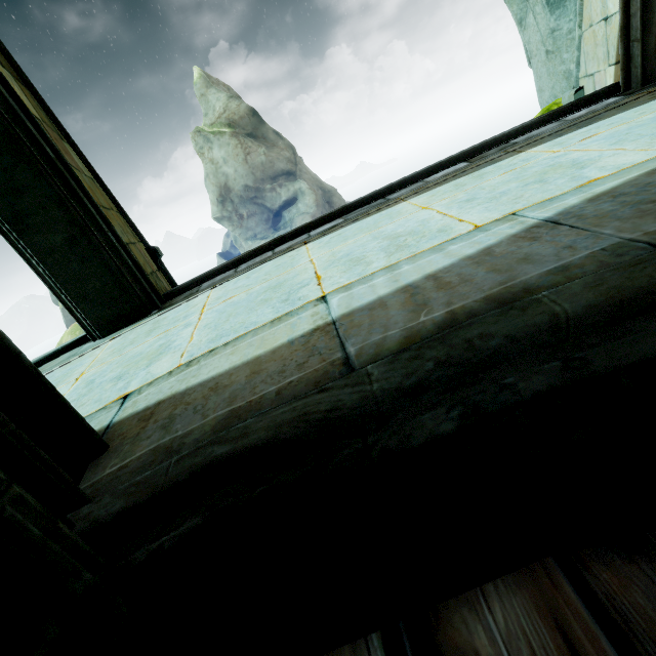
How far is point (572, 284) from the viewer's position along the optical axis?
63 cm

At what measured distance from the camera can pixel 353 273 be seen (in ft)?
5.22

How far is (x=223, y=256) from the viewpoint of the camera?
2392 inches

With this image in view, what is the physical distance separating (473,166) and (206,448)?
10.6 ft

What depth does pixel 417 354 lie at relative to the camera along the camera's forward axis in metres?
0.64

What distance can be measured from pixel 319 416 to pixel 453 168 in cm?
358

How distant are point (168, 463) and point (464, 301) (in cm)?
81

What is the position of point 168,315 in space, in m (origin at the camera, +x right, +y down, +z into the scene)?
(-1.40, -0.11, 2.89)

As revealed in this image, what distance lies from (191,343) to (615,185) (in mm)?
1913

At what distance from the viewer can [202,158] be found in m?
41.0

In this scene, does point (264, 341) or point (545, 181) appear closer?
point (264, 341)

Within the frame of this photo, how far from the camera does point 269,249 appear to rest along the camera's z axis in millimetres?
3973

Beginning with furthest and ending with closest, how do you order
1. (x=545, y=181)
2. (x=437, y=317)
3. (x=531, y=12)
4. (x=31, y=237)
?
1. (x=531, y=12)
2. (x=31, y=237)
3. (x=545, y=181)
4. (x=437, y=317)

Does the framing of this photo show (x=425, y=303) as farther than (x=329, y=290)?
No

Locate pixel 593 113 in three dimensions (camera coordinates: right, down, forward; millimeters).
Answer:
(2195, -1772, 2707)

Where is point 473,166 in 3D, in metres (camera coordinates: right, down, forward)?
(1.31, -1.45, 2.96)

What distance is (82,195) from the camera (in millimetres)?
3162

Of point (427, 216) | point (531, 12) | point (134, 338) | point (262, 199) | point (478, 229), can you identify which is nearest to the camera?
point (478, 229)

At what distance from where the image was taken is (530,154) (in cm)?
232

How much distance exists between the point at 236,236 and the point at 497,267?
157ft

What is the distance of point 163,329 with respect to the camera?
2.40m

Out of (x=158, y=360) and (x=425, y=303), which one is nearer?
(x=425, y=303)

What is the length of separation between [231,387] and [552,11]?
22.1 feet
